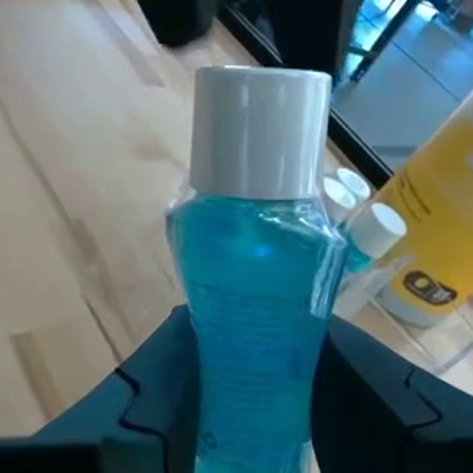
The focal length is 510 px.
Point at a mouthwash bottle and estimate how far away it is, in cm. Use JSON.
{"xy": [252, 361], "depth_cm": 8.7}
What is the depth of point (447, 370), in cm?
37.2
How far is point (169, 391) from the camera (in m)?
0.068
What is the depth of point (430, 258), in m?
0.347
